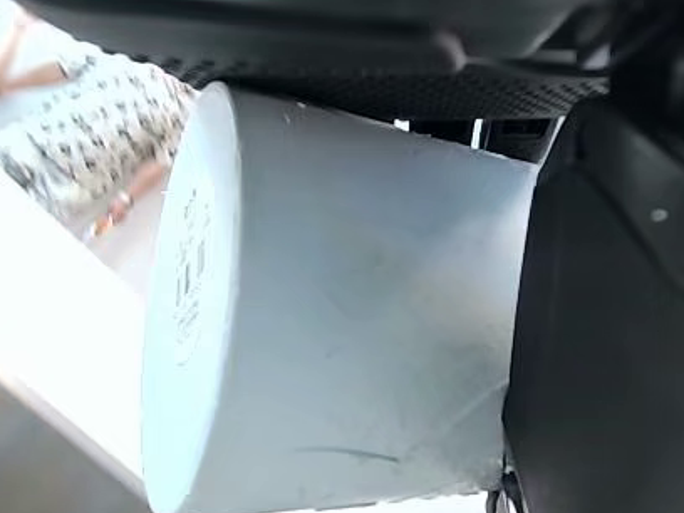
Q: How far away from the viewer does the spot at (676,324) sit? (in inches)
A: 1.8
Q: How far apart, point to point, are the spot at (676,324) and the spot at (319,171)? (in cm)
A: 4.6
